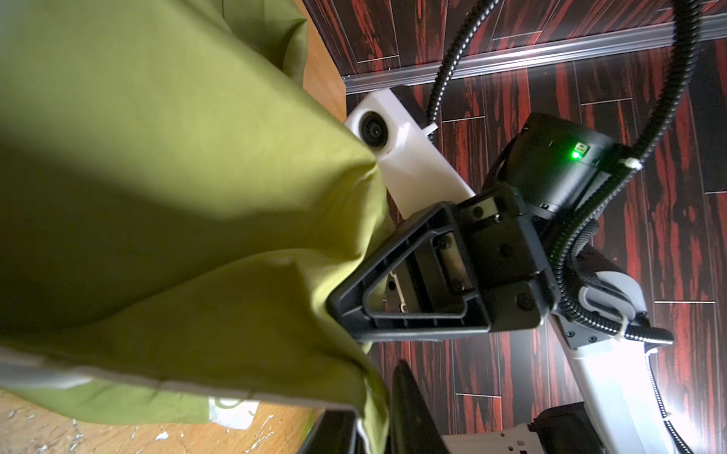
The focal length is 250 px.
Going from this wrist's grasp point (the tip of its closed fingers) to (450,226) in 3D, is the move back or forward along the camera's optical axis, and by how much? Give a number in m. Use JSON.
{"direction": "forward", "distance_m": 0.036}

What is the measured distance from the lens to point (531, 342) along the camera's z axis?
63.6 cm

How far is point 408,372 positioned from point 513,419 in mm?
757

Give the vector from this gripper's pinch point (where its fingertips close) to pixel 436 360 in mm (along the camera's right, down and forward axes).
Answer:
(165, 270, 585)

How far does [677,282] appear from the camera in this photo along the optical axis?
582 millimetres

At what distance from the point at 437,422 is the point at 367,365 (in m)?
0.750

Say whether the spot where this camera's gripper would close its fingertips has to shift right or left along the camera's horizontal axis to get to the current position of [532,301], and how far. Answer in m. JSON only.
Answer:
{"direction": "right", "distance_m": 0.074}

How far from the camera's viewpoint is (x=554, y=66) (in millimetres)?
653

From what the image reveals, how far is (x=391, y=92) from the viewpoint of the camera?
137 mm

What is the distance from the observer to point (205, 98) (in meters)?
0.081

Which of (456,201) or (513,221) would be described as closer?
(513,221)

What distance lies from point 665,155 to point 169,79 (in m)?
0.914

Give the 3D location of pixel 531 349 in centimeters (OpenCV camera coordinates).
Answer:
(38.8, 27.5, 63.6)

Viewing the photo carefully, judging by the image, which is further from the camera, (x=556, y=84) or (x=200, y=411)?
(x=556, y=84)

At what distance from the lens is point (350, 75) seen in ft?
2.358

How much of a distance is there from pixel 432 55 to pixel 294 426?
0.787 metres

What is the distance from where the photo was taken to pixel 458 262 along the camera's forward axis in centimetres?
13.0

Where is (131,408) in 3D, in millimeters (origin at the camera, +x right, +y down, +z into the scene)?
(-149, 101, 155)

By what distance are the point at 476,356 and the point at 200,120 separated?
74.0 centimetres

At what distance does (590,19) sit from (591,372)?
710mm

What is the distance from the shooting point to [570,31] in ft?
1.950

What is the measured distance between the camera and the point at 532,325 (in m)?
0.119

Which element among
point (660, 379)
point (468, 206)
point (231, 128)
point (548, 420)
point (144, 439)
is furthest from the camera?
point (660, 379)

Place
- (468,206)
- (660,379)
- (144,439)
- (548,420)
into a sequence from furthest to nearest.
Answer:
1. (660,379)
2. (548,420)
3. (144,439)
4. (468,206)

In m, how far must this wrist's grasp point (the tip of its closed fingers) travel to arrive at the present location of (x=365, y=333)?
0.015

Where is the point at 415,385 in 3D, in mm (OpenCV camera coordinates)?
(13, 46, 81)

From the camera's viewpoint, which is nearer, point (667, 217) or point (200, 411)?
point (200, 411)
